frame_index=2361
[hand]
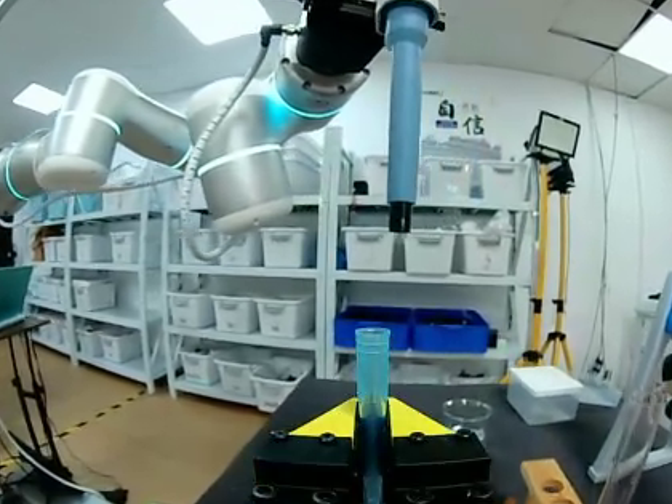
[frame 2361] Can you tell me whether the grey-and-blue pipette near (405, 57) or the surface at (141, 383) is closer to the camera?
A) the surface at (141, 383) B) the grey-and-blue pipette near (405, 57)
B

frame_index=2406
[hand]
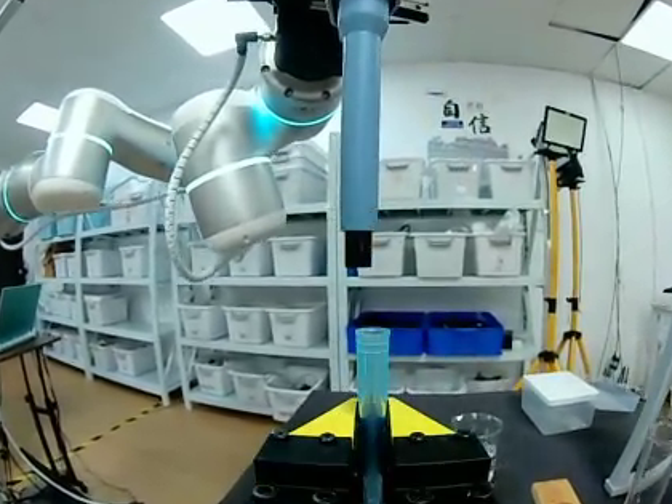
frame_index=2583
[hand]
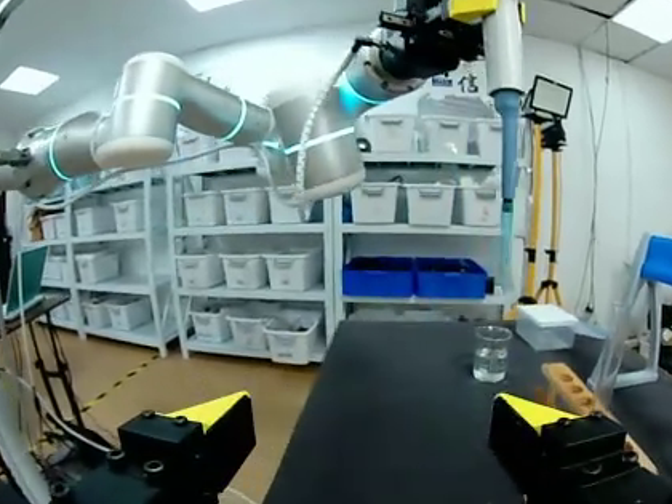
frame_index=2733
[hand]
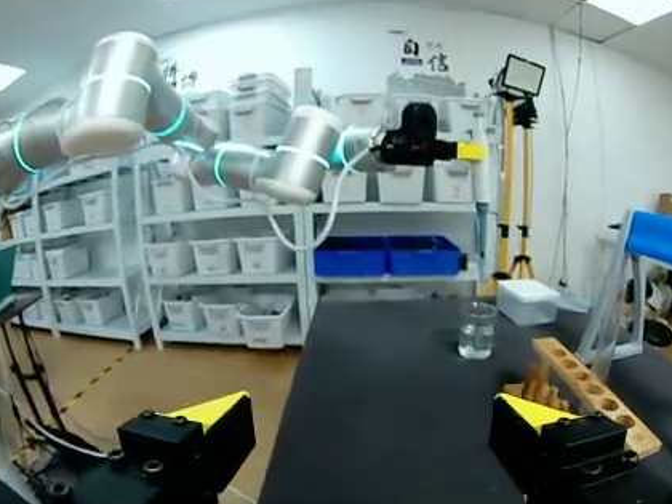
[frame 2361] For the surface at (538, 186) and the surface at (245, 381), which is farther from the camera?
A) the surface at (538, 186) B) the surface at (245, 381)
B

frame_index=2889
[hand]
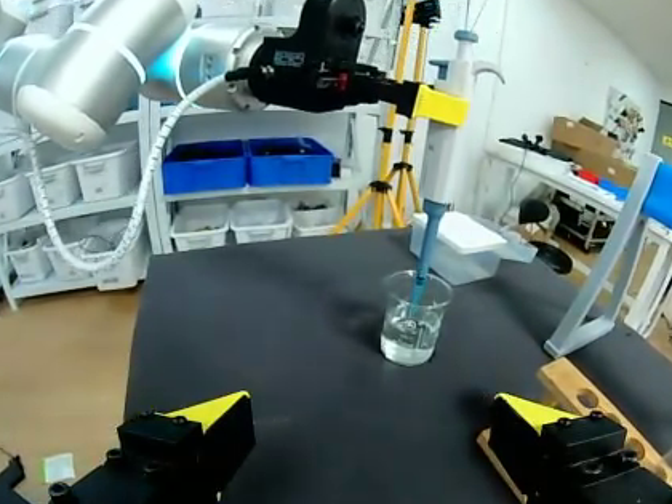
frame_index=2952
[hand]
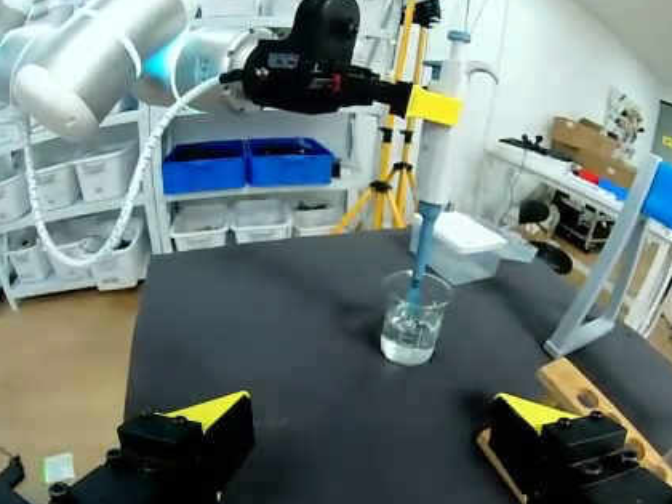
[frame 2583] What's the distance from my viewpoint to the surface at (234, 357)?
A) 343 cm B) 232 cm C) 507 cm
B

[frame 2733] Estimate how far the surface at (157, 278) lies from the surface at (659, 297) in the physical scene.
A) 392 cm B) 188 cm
A

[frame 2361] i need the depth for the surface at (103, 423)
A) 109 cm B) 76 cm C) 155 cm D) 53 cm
C

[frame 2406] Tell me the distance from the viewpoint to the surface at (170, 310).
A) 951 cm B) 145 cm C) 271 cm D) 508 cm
C

